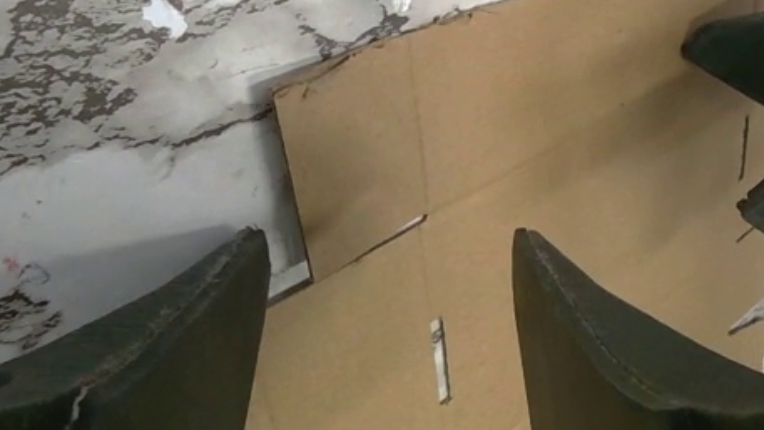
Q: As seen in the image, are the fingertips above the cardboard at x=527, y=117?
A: no
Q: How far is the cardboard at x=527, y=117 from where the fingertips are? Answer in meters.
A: 0.072
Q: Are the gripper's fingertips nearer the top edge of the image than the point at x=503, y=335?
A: yes
